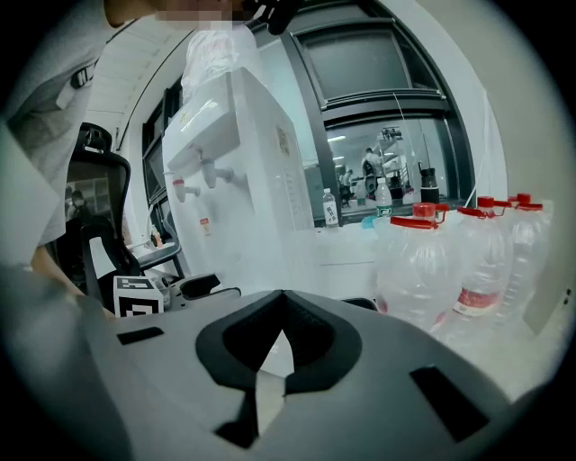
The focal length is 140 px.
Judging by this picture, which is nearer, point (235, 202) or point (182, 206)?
point (235, 202)

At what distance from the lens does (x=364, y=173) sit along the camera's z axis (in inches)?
31.52

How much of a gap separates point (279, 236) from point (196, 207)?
220mm

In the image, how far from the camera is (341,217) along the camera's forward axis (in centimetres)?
74.7

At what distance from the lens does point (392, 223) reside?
29.7 cm

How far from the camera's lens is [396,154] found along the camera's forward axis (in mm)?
705

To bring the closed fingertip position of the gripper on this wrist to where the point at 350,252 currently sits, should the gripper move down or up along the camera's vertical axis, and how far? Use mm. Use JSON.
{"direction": "down", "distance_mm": 53}

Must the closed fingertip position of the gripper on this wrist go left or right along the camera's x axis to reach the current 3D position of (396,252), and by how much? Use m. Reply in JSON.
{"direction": "right", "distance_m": 0.305}

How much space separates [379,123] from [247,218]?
102.3 cm

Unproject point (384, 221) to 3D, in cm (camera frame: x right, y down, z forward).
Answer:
(27.8, -1.8, 33.7)

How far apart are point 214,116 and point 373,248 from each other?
63.0 cm

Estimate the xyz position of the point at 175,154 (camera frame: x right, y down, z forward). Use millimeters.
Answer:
(-246, -163, 234)

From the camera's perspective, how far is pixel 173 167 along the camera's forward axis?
0.255m

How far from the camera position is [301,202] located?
355 mm

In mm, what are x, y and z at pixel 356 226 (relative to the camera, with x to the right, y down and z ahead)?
(382, -5, 691)

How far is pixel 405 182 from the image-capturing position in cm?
74.9

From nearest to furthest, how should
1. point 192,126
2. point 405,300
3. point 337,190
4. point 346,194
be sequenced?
point 192,126
point 405,300
point 337,190
point 346,194

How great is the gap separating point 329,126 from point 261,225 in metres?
0.845

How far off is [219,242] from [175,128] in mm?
286

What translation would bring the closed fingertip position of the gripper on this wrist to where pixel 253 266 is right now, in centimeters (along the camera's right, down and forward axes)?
(-5.7, 2.4, 14.9)

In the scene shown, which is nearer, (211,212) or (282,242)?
(282,242)

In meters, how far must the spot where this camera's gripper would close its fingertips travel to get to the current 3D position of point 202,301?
0.145

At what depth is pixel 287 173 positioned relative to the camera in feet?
0.912

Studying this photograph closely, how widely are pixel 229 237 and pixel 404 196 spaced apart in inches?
43.38

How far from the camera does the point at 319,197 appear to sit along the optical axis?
0.921 metres

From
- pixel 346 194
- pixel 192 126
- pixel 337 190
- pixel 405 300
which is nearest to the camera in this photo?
pixel 192 126

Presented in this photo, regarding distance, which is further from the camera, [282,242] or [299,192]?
[299,192]
